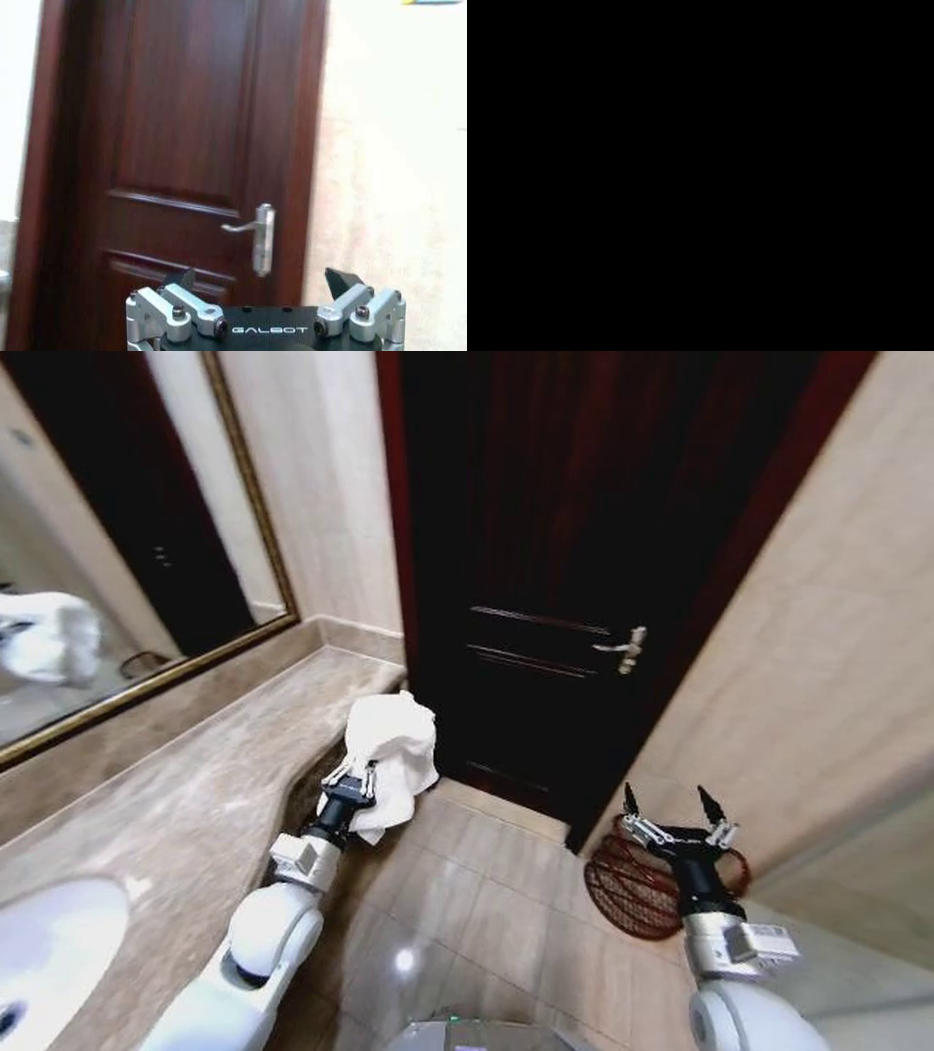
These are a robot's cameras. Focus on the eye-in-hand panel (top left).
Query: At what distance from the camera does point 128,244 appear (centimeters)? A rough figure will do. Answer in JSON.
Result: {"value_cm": 86}
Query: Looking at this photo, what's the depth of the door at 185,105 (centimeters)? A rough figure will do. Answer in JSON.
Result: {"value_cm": 84}
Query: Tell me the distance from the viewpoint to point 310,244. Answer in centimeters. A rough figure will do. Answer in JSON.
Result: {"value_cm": 62}
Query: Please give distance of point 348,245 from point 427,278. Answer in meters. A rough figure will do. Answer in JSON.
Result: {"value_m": 0.16}
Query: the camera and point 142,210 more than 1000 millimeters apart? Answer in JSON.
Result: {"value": false}
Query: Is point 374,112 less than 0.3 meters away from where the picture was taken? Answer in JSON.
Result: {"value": false}
